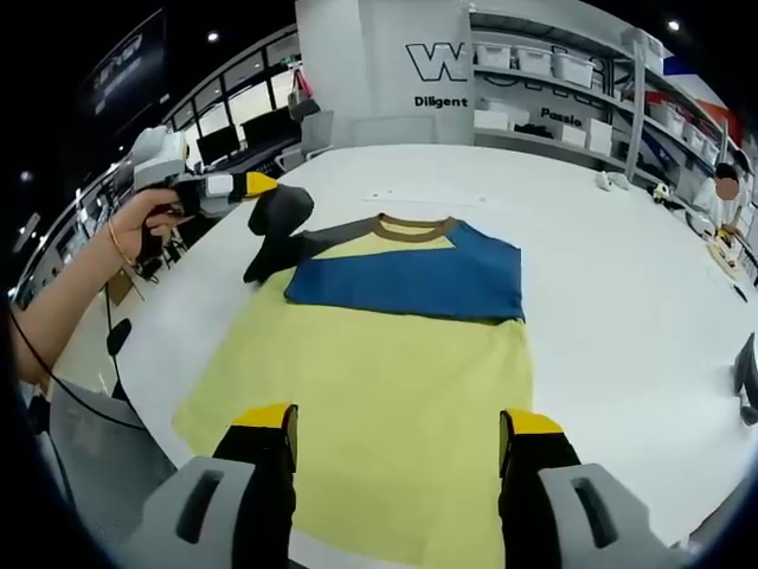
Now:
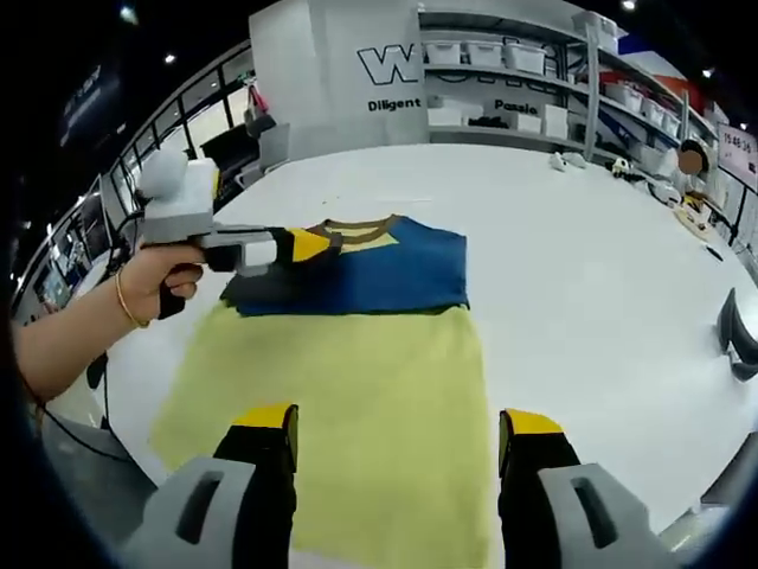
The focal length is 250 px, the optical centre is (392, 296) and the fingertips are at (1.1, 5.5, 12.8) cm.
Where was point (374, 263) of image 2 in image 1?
[431, 265]
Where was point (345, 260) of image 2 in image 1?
[400, 257]
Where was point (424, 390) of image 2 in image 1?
[477, 399]
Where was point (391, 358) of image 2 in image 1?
[442, 363]
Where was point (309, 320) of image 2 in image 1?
[361, 315]
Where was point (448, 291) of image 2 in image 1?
[505, 303]
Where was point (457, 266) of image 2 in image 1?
[513, 278]
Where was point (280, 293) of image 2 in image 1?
[331, 283]
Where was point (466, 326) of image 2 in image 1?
[521, 340]
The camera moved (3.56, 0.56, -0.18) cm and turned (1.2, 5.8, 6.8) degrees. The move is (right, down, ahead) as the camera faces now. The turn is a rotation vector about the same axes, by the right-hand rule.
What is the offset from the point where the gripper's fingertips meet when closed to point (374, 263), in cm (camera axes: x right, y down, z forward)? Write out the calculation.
In image 1: (431, 265)
Lens distortion: small
With the camera's turn undone = (431, 265) rotated by (-1.2, -5.8, -6.8) degrees = (402, 268)
Shift in x = 402 − 374 = 28 px
Pixels from centre = 402 − 392 = 10 px
Depth = (focal length × move right − pixels from centre × move ahead) ÷ shift = (250 × 3.56 − 10 × (-0.18)) ÷ 28 = (890 − (-1.8)) ÷ 28 = 891.8 ÷ 28 = 31.8 cm
Right of the camera = (x − centre x) × depth ÷ focal length = (374 − 392) × 31.8 ÷ 250 = -2.3 cm
Down from the camera = (y − centre y) × depth ÷ focal length = (263 − 296) × 31.8 ÷ 250 = -4.2 cm
Offset = (right, down, depth) − fingertips = (-2.3, -4.2, 31.8) − (1.1, 5.5, 12.8) = (-3.4, -9.7, 19.0) cm
Between the fingers? no
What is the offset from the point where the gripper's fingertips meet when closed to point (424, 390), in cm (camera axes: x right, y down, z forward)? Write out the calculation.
In image 1: (477, 399)
Lens distortion: too large to triangulate
Depth ≈ 19.9 cm
Right of the camera ≈ 2.7 cm
Down from the camera ≈ 7.9 cm
Offset = (right, down, depth) − fingertips = (2.7, 7.9, 19.9) − (1.1, 5.5, 12.8) = (1.6, 2.4, 7.1) cm
Between the fingers? no
